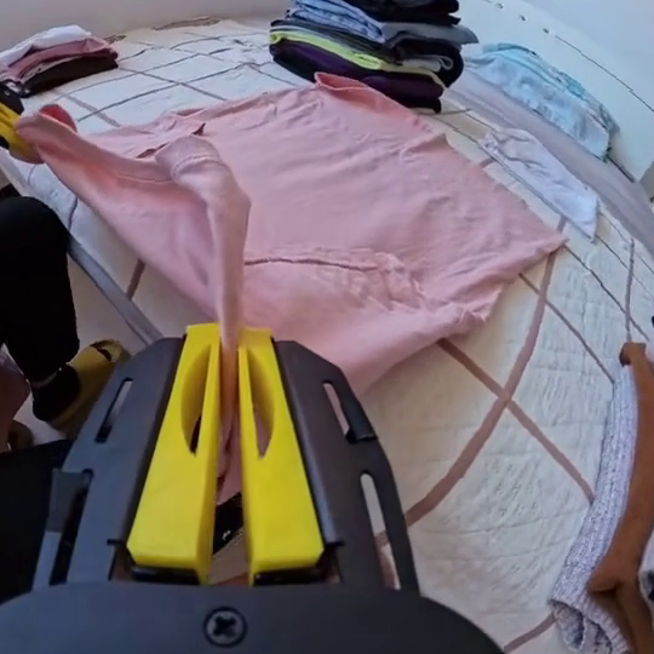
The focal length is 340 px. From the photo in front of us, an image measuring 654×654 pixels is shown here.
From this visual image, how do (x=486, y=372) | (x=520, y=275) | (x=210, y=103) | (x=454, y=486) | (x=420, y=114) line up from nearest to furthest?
(x=454, y=486) < (x=486, y=372) < (x=520, y=275) < (x=210, y=103) < (x=420, y=114)

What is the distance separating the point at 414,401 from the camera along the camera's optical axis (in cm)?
27.8

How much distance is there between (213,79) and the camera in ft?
1.896

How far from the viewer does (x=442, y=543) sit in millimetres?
238

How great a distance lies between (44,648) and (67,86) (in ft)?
3.038

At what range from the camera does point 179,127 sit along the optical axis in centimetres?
42.6

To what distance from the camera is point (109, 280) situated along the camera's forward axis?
355mm

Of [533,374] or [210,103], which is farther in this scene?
[210,103]

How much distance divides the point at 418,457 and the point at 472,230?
0.297 m

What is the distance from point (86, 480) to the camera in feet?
0.184

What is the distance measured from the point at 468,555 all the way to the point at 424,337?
0.181 m

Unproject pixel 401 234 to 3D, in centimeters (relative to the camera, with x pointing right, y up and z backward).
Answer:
(8.3, 10.0, -37.0)

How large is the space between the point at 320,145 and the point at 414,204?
156 millimetres

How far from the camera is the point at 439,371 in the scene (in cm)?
29.7

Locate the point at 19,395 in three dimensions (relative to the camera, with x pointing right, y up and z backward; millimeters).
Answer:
(-577, -116, -456)

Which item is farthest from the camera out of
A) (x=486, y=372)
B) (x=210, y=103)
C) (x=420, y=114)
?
(x=420, y=114)

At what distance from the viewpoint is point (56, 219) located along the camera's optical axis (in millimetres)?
372

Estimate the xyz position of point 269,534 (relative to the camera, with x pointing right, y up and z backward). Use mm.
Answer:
(-10, -41, -58)

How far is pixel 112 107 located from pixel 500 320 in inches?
26.38

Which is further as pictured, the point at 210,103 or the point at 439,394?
the point at 210,103

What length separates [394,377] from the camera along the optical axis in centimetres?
28.6

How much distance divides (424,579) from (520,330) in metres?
0.263

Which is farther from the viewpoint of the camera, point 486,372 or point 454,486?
point 486,372
